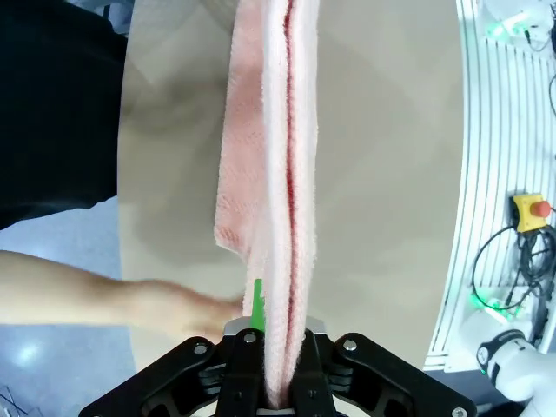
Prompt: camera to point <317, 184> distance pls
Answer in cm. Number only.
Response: 49.0

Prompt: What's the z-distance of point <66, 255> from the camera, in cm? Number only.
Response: 153.8

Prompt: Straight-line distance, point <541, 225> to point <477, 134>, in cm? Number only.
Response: 25.9

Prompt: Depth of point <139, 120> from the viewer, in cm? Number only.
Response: 49.9

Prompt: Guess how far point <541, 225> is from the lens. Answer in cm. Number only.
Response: 53.1

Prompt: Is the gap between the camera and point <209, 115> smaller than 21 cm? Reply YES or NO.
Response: NO

